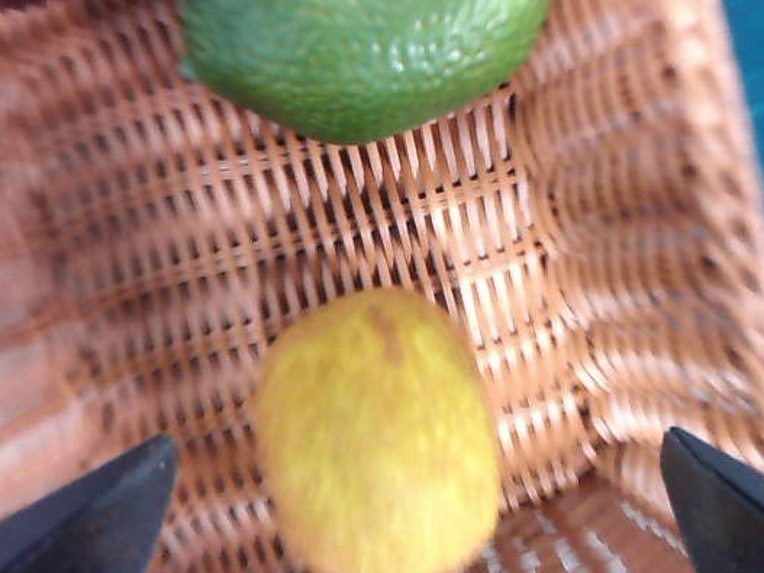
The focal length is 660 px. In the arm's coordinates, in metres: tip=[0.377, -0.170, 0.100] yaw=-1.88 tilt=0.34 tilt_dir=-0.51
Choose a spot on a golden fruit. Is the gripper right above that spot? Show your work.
Golden fruit: at (377, 443)
Going straight down, the gripper lands at: (419, 424)
Error right in the picture ≈ -0.010 m
Error up in the picture ≈ -0.003 m
Picture right, in the arm's axes = (cos(yaw), sin(yaw)) = (cos(-1.88), sin(-1.88)) = (-0.304, -0.953)
Picture up, in the arm's axes = (-sin(yaw), cos(yaw)) = (0.953, -0.304)
Move = error right × picture right + error up × picture up = -0.010 × (-0.304, -0.953) + (-0.003) × (0.953, -0.304) = (0.000, 0.010) m
Target = tip + move = (0.377, -0.170) + (0.000, 0.010) = (0.377, -0.160) m
Length of the move = √(0.000² + 0.010²) = 0.010 m
Lined up (within 0.02 m)? 0.010 < 0.02, so yes
